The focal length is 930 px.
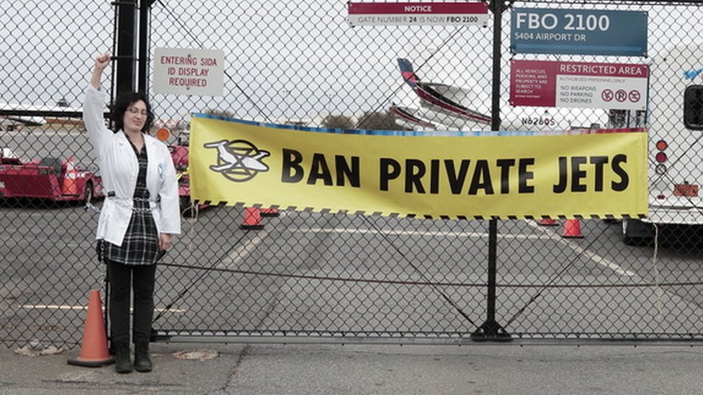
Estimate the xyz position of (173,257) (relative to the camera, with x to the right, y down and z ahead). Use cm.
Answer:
(-238, 81, 1248)

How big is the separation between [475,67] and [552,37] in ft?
4.05

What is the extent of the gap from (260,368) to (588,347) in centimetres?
252

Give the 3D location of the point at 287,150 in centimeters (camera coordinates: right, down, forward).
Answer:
(-44, -32, 639)

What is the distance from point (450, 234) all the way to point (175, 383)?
34.3 ft

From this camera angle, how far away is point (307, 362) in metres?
6.35

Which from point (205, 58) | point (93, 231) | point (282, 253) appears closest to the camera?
point (205, 58)

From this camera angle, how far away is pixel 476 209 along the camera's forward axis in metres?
6.46

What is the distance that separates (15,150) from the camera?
800 inches

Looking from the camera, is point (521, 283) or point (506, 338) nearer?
point (506, 338)

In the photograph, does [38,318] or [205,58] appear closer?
[205,58]

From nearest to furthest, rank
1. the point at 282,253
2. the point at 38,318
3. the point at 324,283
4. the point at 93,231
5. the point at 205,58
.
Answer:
the point at 205,58 → the point at 38,318 → the point at 324,283 → the point at 282,253 → the point at 93,231

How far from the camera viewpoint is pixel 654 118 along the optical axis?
43.1ft

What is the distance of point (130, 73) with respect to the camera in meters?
6.32

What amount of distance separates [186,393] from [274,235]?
9.78 m

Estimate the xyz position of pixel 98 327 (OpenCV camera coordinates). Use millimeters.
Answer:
(-1658, 854, 6090)

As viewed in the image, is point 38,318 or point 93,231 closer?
point 38,318

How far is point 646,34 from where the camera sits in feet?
21.0

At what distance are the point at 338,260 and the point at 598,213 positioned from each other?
21.0 feet

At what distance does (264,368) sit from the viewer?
20.3 feet

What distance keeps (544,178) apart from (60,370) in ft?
11.4

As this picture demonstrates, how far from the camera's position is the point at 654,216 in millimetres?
12367

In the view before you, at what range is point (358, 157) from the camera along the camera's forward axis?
252 inches
